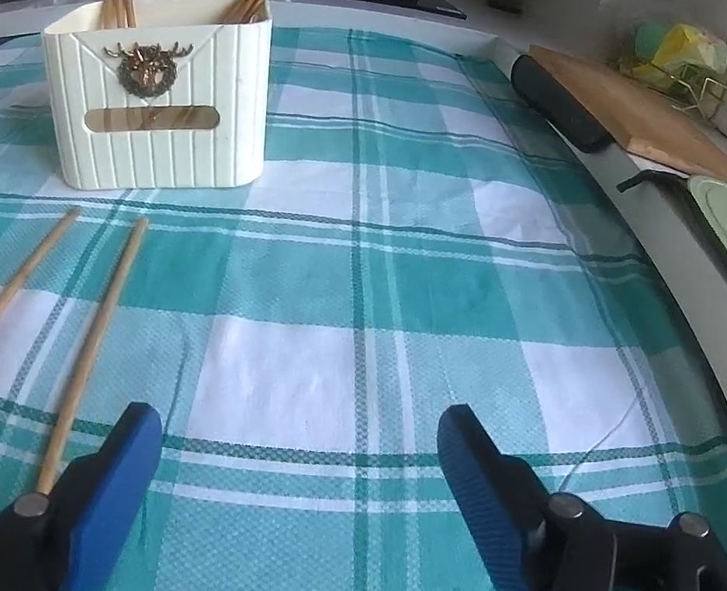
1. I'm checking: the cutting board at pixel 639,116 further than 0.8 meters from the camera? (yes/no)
no
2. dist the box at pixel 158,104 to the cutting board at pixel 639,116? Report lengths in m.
0.477 meters
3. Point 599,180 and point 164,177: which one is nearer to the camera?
point 164,177
